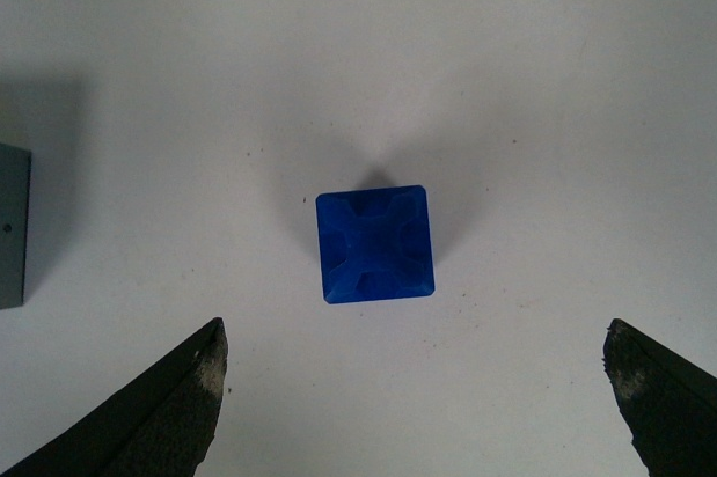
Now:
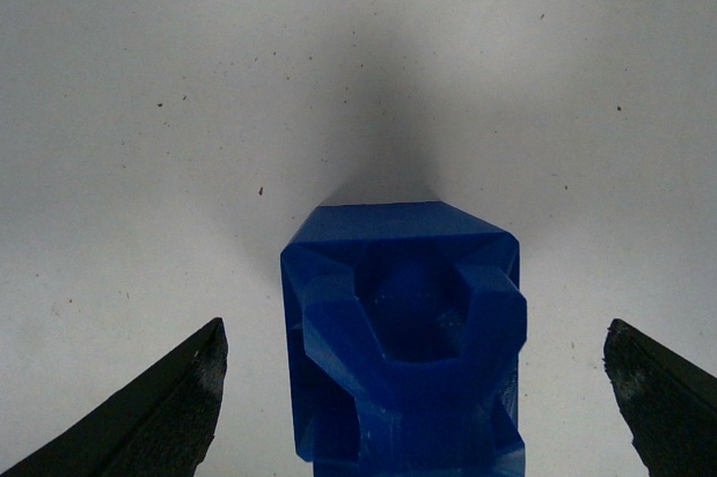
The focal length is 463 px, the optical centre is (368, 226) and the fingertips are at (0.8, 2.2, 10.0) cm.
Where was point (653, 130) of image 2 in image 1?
[538, 152]
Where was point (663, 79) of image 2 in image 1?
[539, 123]
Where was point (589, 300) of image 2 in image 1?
[511, 260]
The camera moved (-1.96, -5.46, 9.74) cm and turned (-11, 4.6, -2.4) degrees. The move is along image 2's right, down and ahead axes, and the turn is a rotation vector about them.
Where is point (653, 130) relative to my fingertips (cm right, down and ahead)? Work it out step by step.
Same point in image 1: (538, 152)
Lens distortion: small
With the camera's turn undone = (538, 152) rotated by (11, -4.6, 2.4) degrees = (509, 67)
Shift in x = 509 − 653 = -144 px
Pixels from centre = 509 − 368 = 141 px
Depth = (focal length × move right − pixels from centre × move ahead) / shift = (463 × (-1.96) − 141 × 9.74) / (-144) = (-907.48 − 1373.34) / (-144) = -2280.82 / (-144) = 15.8 cm
Right of the camera = (x − centre x) × depth / focal length = (653 − 368) × 15.8 / 463 = 9.7 cm
Down from the camera = (y − centre y) × depth / focal length = (130 − 226) × 15.8 / 463 = -3.3 cm
From the fingertips = (right, down, depth) − fingertips = (9.7, -3.3, 15.8) − (0.8, 2.2, 10.0) = (8.9, -5.5, 5.8) cm
Between the fingers? no
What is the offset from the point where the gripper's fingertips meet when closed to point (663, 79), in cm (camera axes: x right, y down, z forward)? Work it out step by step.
Same point in image 1: (539, 123)
Lens distortion: small
With the camera's turn undone = (539, 123) rotated by (11, -4.6, 2.4) degrees = (513, 36)
Shift in x = 513 − 663 = -150 px
Pixels from centre = 513 − 368 = 145 px
Depth = (focal length × move right − pixels from centre × move ahead) / shift = (463 × (-1.96) − 145 × 9.74) / (-150) = (-907.48 − 1412.3) / (-150) = -2319.78 / (-150) = 15.5 cm
Right of the camera = (x − centre x) × depth / focal length = (663 − 368) × 15.5 / 463 = 9.9 cm
Down from the camera = (y − centre y) × depth / focal length = (79 − 226) × 15.5 / 463 = -4.9 cm
From the fingertips = (right, down, depth) − fingertips = (9.9, -4.9, 15.5) − (0.8, 2.2, 10.0) = (9.1, -7.1, 5.5) cm
Between the fingers? no
